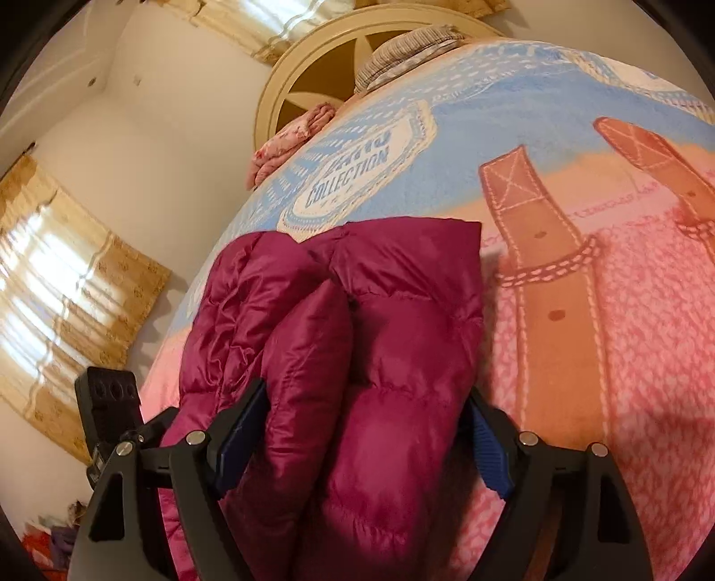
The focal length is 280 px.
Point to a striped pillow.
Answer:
[402,53]

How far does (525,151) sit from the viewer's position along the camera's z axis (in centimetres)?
15.1

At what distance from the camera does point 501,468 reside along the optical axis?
2.41 inches

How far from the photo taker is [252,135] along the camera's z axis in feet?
5.13

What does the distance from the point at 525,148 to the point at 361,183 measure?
0.20 meters

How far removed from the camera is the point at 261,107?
1358mm

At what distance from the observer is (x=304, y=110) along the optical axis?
1.36 m

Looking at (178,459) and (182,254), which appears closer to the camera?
(178,459)

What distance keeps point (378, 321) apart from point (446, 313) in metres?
0.03

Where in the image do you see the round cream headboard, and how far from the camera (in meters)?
(286,75), 1.156 meters

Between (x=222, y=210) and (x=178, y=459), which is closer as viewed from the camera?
(x=178, y=459)

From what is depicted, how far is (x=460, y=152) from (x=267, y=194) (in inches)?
30.20

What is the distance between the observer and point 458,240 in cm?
11.3

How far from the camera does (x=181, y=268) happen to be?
168.7 cm

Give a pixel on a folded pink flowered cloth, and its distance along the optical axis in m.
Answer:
[291, 138], 1.083 m

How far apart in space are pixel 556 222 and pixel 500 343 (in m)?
0.07

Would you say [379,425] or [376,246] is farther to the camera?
[376,246]

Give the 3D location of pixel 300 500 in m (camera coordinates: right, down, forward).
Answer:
(-0.021, 0.067, 0.079)

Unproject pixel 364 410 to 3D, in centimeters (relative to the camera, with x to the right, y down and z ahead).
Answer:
(0.2, 3.5, 9.3)

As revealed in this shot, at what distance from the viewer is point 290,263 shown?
12.0cm
